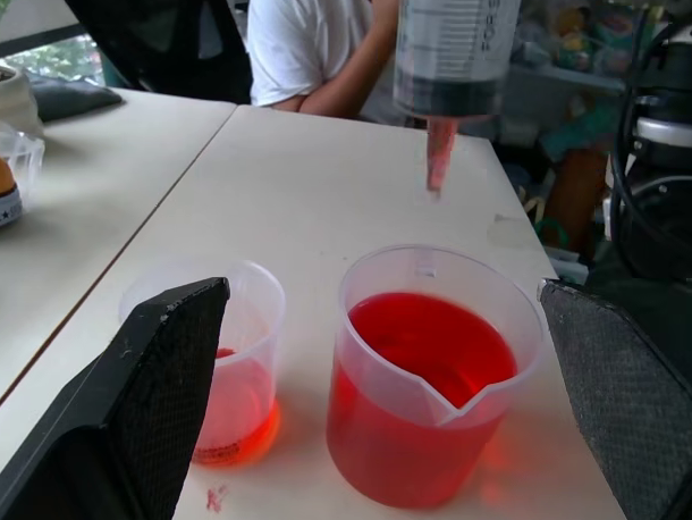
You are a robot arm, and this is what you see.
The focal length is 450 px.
The depth at the spot at [374, 362] is 17 cm.
The depth at the spot at [150, 402] is 6 cm.
The depth at the spot at [212, 196] is 45 cm.
